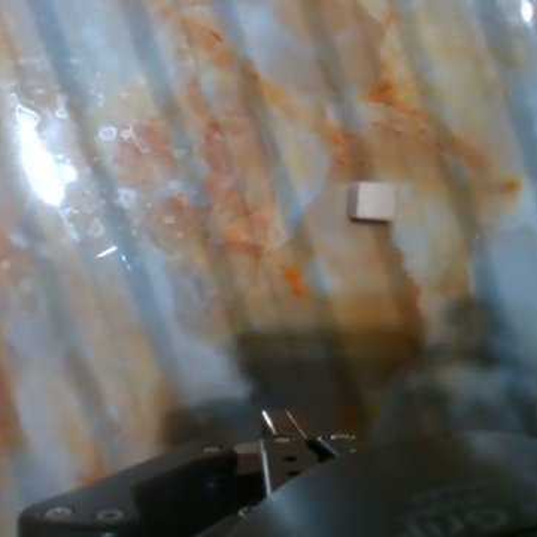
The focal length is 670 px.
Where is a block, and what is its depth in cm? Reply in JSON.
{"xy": [369, 194], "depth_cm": 34.9}
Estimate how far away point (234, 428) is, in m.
0.370
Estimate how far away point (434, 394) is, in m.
0.377
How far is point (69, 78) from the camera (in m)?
0.356
